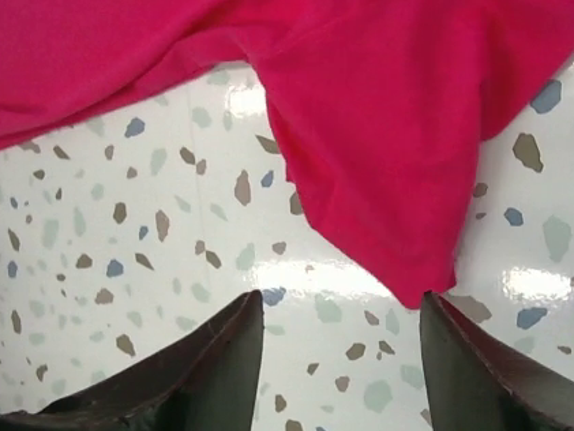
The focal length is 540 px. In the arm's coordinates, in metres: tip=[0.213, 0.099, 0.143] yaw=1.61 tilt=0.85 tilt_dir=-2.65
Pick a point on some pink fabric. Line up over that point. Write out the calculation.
Pink fabric: at (398, 27)
Where the gripper would land: (460, 240)
Offset right in the picture ≈ -0.030 m
Offset up in the picture ≈ 0.101 m
Picture right, in the arm's axes = (cos(yaw), sin(yaw)) = (cos(1.61), sin(1.61)) = (-0.039, 0.999)
Picture up, in the arm's axes = (-sin(yaw), cos(yaw)) = (-0.999, -0.039)
Move = offset right × picture right + offset up × picture up = -0.030 × (-0.039, 0.999) + 0.101 × (-0.999, -0.039) = (-0.100, -0.034) m
Goal = tip + move = (0.213, 0.099) + (-0.100, -0.034) = (0.113, 0.065) m
Distance to move = √((-0.100)² + (-0.034)²) = 0.106 m
Lined up before moving (within 0.02 m)? 0.106 ≥ 0.02, so no
